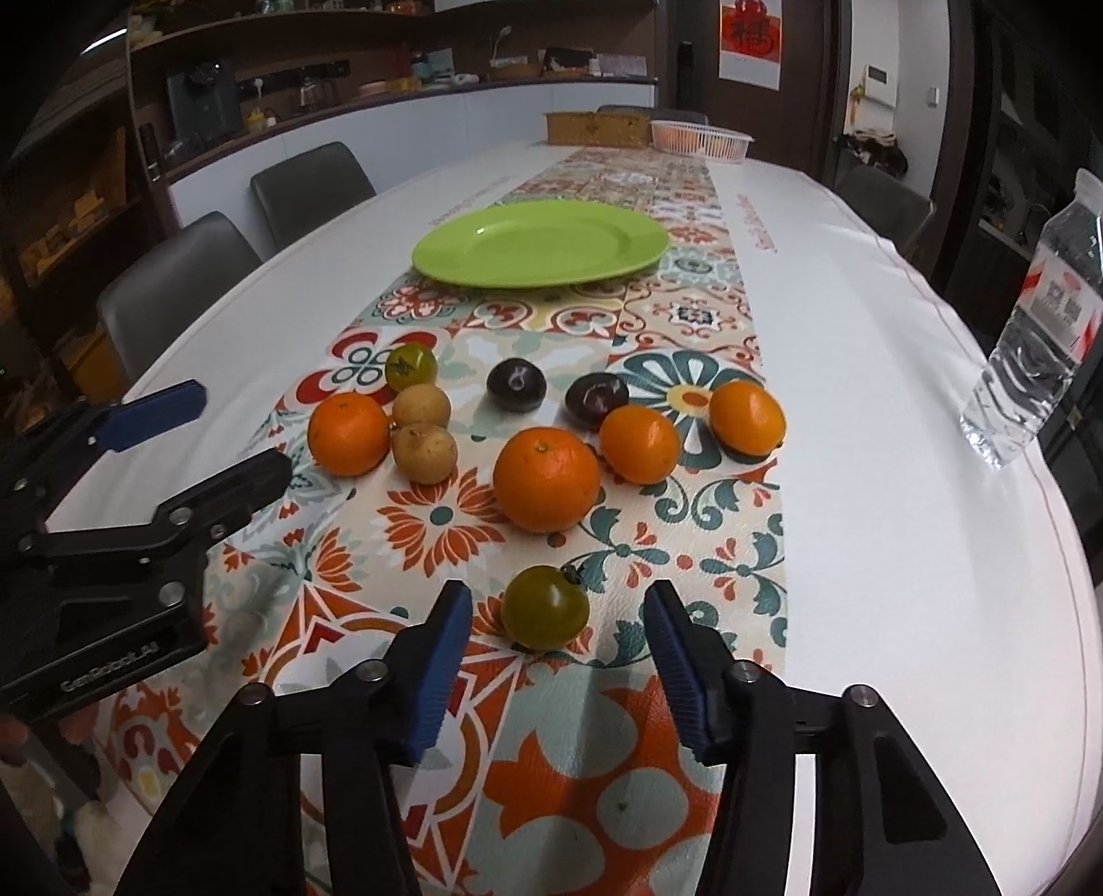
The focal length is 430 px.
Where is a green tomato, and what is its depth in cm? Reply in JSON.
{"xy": [545, 607], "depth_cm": 12.3}
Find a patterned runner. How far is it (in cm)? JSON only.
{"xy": [573, 793], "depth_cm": 10.4}
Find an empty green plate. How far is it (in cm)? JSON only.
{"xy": [542, 242], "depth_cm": 34.1}
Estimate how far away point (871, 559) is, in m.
0.147
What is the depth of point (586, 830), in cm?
9.6
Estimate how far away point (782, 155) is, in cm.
157.8
